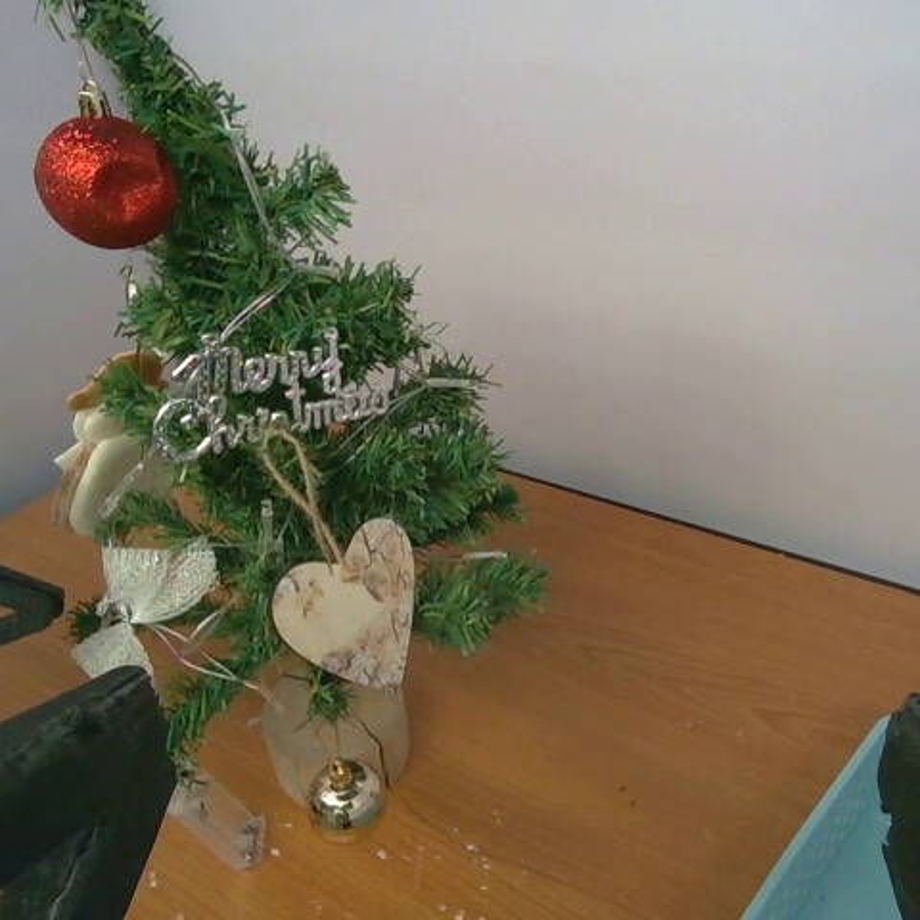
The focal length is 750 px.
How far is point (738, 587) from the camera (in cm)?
67.0
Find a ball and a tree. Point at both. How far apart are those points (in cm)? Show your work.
Ball: pixel (106, 177), depth ≈ 27.4 cm
Tree: pixel (416, 464), depth ≈ 35.4 cm
Offset across the image ≈ 14.9 cm
Depth offset = 35.4 − 27.4 = 8.0 cm
Total distance = √(offset across the image² + depth offset²) = √(14.9² + 8.0²) = 16.9 cm
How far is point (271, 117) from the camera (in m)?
0.788
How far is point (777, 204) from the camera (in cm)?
58.8
